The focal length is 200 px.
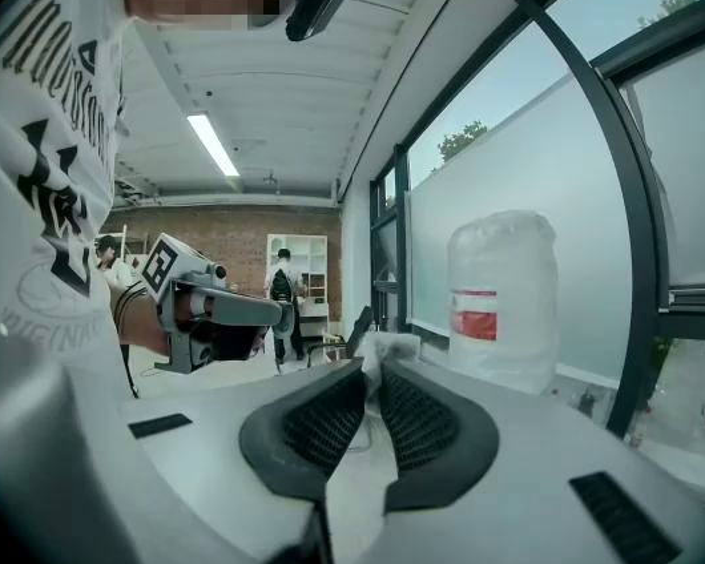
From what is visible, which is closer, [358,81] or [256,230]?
[358,81]

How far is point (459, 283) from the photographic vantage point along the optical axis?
0.42m

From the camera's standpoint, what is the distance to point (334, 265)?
3.67m

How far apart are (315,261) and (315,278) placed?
0.31 m

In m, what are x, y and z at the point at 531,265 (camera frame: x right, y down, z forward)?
(0.338, -0.024, 0.296)

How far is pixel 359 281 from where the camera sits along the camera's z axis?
286.0 cm

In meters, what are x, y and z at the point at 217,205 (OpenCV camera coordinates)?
(-2.614, -1.395, 3.334)

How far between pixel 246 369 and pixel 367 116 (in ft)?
10.97

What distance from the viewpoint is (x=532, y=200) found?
645 millimetres

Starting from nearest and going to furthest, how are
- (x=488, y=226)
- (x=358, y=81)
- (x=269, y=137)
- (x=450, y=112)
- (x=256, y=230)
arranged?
(x=488, y=226) → (x=450, y=112) → (x=358, y=81) → (x=269, y=137) → (x=256, y=230)

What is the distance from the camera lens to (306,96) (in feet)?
4.81

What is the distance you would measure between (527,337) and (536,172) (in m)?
0.82

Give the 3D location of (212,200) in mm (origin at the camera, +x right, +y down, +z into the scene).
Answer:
(-2587, -1418, 3118)

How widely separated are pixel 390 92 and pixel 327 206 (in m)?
2.53

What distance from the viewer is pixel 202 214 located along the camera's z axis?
329.0 centimetres

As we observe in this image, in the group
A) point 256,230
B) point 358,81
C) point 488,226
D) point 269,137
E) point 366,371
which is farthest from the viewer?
point 256,230

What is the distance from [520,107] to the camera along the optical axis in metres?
0.57

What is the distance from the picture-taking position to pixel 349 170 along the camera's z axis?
2.72 m

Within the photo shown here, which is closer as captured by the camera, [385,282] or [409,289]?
[409,289]

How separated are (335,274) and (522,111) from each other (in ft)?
11.06

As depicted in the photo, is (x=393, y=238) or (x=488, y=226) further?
(x=393, y=238)

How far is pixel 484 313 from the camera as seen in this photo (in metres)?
0.35

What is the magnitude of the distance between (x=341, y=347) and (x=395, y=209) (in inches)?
58.51
